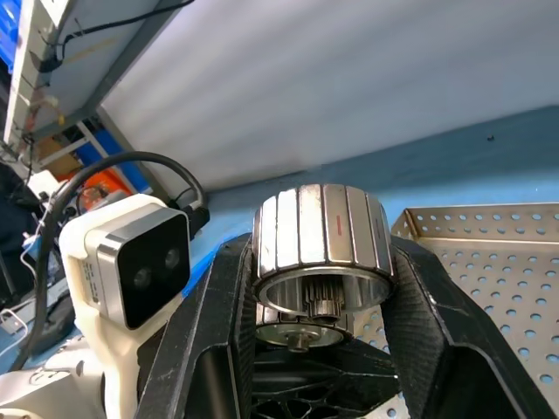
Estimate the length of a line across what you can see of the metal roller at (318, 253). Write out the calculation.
Physical size ≈ 3.0 cm
Edge pixels: (255, 255), (390, 252)
Size in the image = √((390 − 255)² + (255 − 252)²) = 135 px
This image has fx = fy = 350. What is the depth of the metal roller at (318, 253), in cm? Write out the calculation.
Depth = focal length × physical size / size in the image = 350 × 3.0 / 135 = 7.8 cm
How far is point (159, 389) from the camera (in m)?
0.06
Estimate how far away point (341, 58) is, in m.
0.55
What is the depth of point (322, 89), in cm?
61.1
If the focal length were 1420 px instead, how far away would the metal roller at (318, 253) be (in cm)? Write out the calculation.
Depth = focal length × physical size / size in the image = 1420 × 3.0 / 135 = 31.6 cm
